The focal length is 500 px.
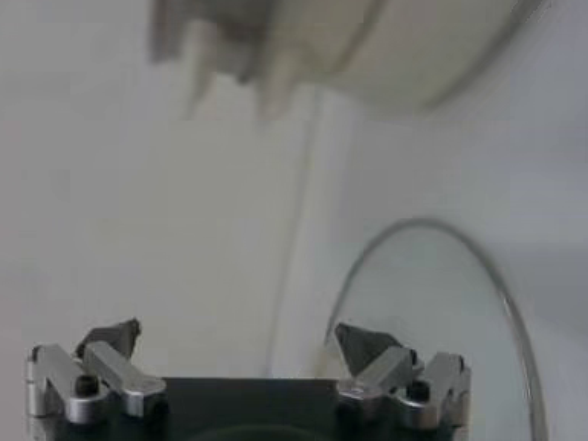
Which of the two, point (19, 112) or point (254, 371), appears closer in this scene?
point (19, 112)

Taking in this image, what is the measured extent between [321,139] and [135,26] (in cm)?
29.5

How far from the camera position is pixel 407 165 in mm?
438

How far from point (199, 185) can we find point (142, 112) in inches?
4.98

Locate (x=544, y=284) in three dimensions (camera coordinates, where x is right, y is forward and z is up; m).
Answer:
(0.130, 0.286, -0.033)

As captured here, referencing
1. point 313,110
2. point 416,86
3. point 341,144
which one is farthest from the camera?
point 313,110

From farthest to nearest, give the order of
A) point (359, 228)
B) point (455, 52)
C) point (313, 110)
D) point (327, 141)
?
point (313, 110) → point (327, 141) → point (359, 228) → point (455, 52)

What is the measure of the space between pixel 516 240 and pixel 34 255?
0.575 meters

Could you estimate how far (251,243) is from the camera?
0.710 m

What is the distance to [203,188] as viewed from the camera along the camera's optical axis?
68.9 cm

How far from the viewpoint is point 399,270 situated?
16.56 inches

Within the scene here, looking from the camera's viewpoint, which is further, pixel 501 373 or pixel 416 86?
pixel 416 86

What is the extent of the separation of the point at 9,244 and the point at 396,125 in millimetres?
508

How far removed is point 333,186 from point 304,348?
187 millimetres

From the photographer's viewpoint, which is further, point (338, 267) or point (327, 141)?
point (327, 141)

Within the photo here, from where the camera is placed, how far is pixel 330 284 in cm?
54.4

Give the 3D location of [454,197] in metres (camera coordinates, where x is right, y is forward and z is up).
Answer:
(0.110, 0.370, 0.016)

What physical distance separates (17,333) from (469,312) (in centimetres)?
57.0

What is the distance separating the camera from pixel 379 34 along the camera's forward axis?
1.078 feet

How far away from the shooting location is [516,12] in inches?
12.76

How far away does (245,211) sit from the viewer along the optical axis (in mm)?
706

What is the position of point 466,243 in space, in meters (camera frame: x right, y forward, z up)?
(0.111, 0.349, -0.015)

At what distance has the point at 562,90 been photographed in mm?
293
